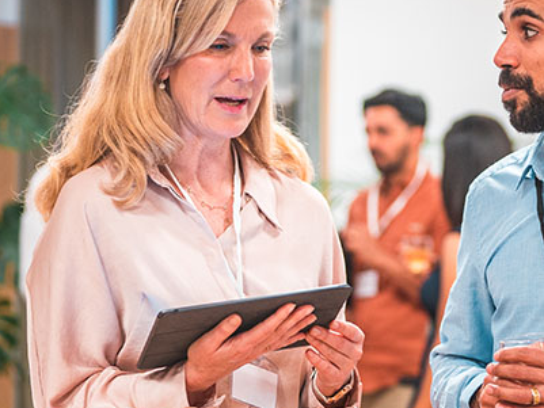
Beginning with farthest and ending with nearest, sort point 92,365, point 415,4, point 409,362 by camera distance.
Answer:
point 415,4 > point 409,362 > point 92,365

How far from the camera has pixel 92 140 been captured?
2115mm

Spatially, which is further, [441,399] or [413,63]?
[413,63]

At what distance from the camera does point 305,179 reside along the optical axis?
2.29 m

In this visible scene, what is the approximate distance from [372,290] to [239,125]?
2.93m

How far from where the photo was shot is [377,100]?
502cm

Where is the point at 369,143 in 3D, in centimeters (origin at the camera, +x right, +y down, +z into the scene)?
(30, -19, 498)

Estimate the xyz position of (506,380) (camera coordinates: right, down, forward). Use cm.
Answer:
(28, 21, 193)

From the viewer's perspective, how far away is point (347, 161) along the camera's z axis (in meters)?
6.35

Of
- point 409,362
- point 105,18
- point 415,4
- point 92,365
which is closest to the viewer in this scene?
point 92,365

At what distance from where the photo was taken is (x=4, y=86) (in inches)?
281

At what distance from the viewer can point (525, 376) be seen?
6.20 ft

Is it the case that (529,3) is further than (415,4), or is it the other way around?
(415,4)

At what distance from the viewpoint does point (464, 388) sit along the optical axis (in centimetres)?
206

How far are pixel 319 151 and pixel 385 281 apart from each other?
7.87ft

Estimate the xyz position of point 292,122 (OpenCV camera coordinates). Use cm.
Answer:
(9, -36, 730)

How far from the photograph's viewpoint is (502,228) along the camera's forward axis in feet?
6.97

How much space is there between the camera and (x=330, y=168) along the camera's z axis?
6.39 m

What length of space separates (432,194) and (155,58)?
3050mm

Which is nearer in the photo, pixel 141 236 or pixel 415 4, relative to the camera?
pixel 141 236

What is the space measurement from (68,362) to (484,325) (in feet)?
1.83

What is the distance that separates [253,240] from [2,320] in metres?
5.14

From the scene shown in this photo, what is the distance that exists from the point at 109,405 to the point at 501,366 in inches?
18.4
